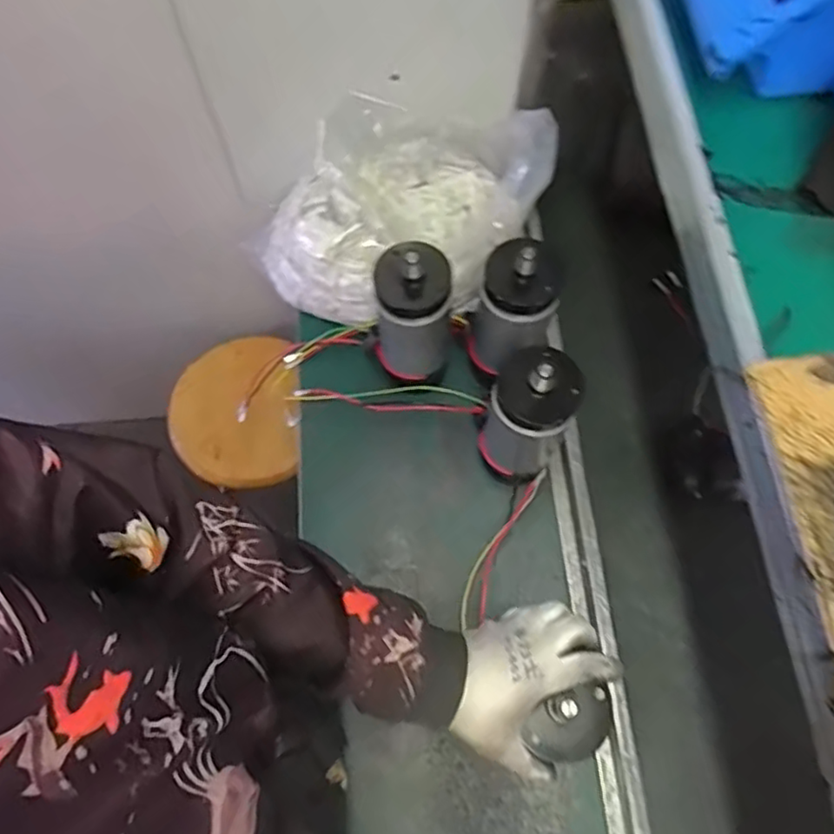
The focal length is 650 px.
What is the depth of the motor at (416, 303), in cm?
70.6
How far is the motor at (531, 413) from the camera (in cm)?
67.8
